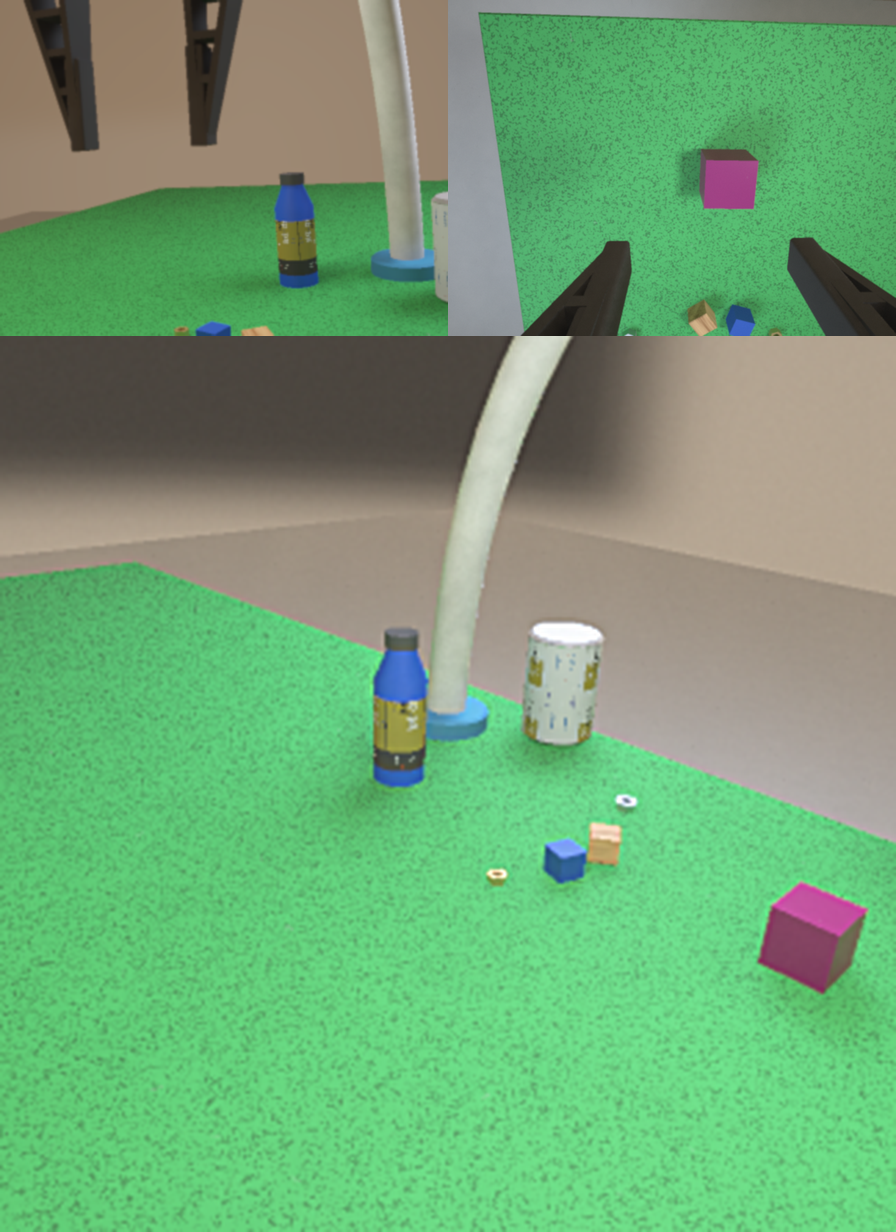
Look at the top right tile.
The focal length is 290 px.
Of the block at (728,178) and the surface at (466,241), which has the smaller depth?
the block at (728,178)
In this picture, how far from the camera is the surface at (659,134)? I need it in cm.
28.5 cm
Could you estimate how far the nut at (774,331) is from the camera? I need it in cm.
34.6 cm
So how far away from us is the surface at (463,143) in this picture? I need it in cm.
96.4 cm
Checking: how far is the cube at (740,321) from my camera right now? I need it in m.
0.321 m
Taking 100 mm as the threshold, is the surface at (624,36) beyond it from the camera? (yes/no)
yes
